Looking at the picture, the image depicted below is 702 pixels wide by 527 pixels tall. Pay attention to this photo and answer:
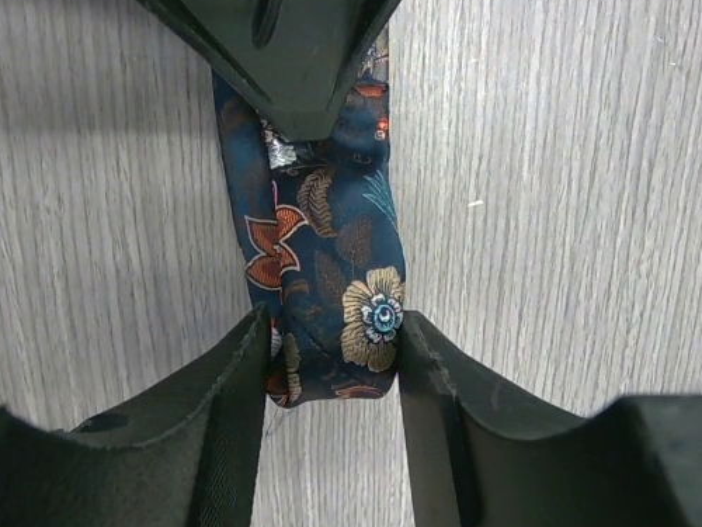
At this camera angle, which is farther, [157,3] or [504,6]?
[504,6]

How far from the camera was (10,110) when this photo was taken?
0.149 meters

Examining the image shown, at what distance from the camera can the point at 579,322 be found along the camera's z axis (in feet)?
0.589

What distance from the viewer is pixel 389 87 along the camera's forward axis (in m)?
0.141

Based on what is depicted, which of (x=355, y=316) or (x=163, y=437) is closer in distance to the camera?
(x=163, y=437)

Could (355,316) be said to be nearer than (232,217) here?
Yes

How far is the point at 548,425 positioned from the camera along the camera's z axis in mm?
73

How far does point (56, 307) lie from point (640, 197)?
18.2 centimetres

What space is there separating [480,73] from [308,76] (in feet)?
0.195

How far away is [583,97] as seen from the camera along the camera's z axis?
6.26 inches

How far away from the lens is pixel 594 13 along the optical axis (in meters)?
0.153

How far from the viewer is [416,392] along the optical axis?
110 mm

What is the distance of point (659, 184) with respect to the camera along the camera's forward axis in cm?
16.8

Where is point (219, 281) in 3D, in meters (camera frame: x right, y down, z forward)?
(-0.040, 0.005, 0.167)

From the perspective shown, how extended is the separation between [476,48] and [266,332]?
97mm

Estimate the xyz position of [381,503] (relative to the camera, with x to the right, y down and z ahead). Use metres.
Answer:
(0.011, 0.084, 0.194)

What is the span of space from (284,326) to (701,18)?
0.481 ft
